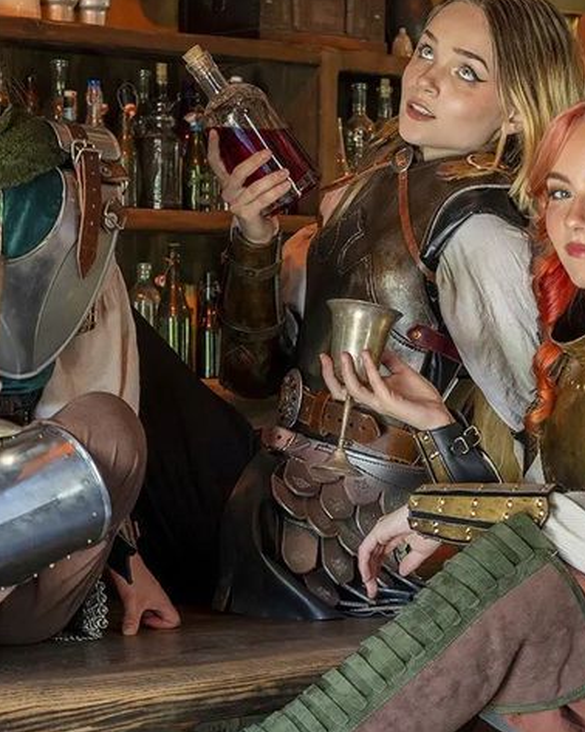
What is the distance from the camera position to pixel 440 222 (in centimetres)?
268

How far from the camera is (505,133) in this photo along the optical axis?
2.77m

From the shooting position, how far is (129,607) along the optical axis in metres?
2.52

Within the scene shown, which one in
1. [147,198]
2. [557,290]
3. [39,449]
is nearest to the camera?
[39,449]

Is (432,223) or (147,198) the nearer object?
(432,223)

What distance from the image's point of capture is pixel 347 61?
14.5ft

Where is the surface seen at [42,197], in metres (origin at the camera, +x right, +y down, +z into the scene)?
(-0.33, -0.22, 2.60)

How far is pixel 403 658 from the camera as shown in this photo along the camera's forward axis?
6.97 ft

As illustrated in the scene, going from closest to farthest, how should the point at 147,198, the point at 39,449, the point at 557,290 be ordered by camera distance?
the point at 39,449, the point at 557,290, the point at 147,198

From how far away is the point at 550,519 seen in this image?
226 cm

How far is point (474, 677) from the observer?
2159 mm

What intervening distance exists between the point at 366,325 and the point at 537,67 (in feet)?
1.79

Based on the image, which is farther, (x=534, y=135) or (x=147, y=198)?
(x=147, y=198)

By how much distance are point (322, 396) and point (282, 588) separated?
0.90 ft

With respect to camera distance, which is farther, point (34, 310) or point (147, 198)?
point (147, 198)

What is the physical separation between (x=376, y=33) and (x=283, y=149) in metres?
1.85

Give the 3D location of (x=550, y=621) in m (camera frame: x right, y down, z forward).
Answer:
(0.29, 0.29, 2.20)

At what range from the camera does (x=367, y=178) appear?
286cm

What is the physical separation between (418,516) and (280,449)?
411 mm

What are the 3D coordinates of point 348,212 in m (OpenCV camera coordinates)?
(0.08, -0.22, 2.84)

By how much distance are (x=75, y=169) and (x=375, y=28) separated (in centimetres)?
201

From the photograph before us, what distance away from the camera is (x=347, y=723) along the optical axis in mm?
2076

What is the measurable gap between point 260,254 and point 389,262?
0.69ft
